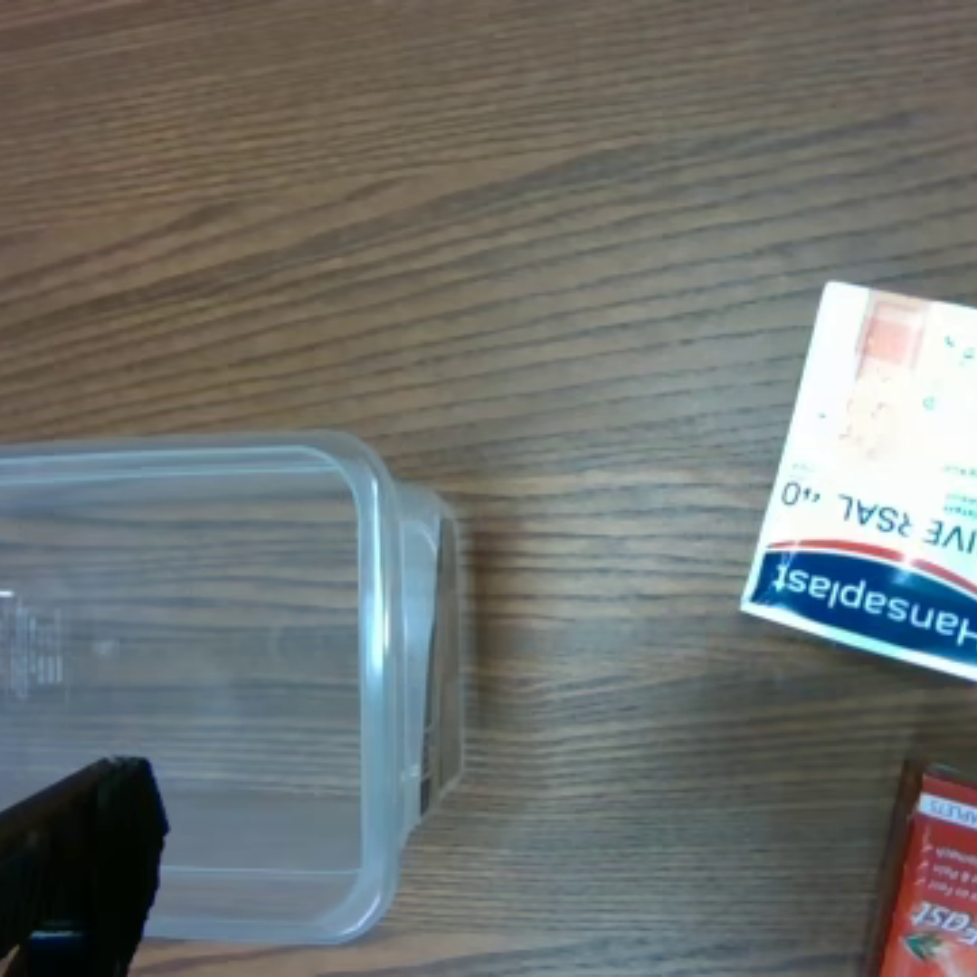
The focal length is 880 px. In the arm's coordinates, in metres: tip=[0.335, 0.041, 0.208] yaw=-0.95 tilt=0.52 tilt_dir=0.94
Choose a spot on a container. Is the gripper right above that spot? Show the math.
Container: at (175, 601)
Spot straight below the gripper: (679, 623)
Error right in the image ~ -0.198 m
Error up in the image ~ 0.003 m
Image right, in the arm's axes = (cos(yaw), sin(yaw)) = (cos(-0.95), sin(-0.95)) = (0.582, -0.813)
Image up, in the arm's axes = (-sin(yaw), cos(yaw)) = (0.813, 0.582)
Move = error right * image right + error up * image up = -0.198 * (0.582, -0.813) + 0.003 * (0.813, 0.582) = (-0.113, 0.163) m
Target = tip + move = (0.335, 0.041) + (-0.113, 0.163) = (0.222, 0.204) m
Length of the move = sqrt((-0.113)**2 + 0.163**2) = 0.198 m
Lined up (within 0.02 m)? 0.198 >= 0.02, so no
